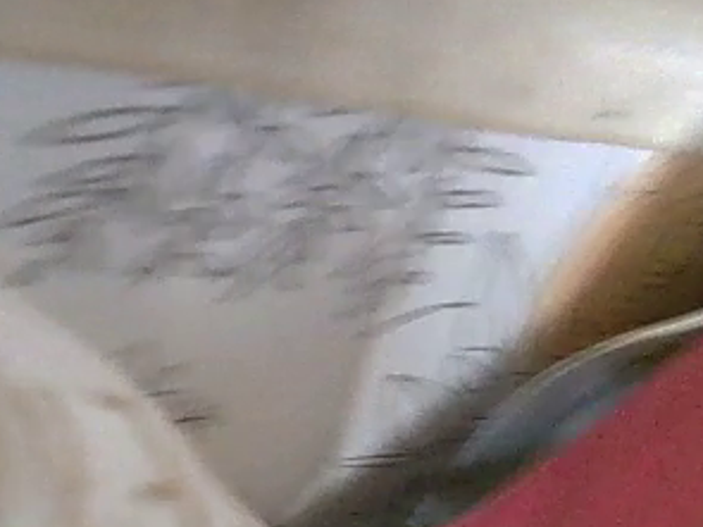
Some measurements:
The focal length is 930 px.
I want to know how far the spot at pixel x=22, y=82 is from the camera. 4.8 cm
Quick one: depth of the spot at pixel x=137, y=227? 6.0 cm
Please identify which of the spot at pixel x=549, y=39 and the spot at pixel x=53, y=13 is nearest the camera. the spot at pixel x=53, y=13
The spot at pixel x=420, y=184 is how far from the camera? 7.4 cm
